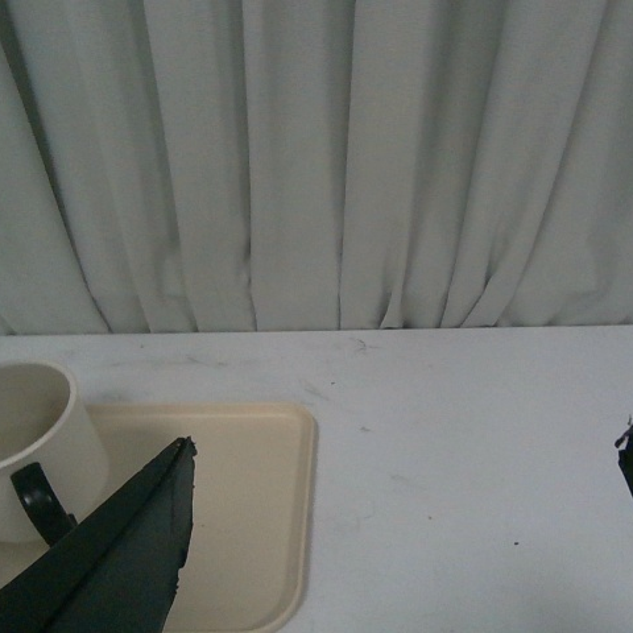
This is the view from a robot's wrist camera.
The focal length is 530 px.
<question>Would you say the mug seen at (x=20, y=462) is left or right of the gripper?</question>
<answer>left</answer>
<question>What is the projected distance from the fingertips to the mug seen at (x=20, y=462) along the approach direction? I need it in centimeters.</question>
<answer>15.6</answer>
